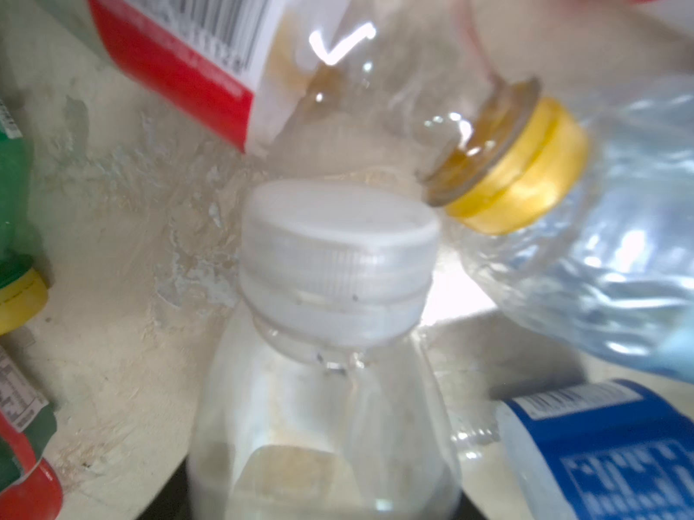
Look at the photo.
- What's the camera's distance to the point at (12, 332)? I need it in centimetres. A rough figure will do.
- 12 cm
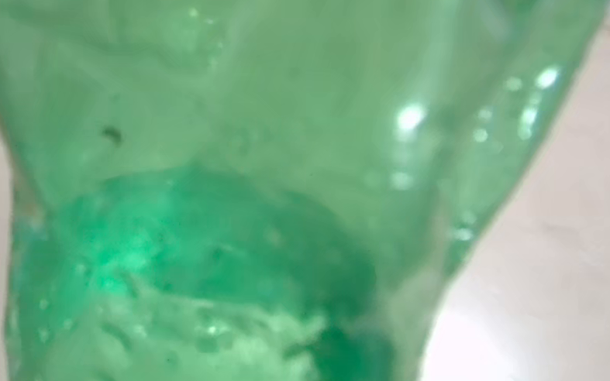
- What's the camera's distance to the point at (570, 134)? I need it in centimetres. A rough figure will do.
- 24 cm
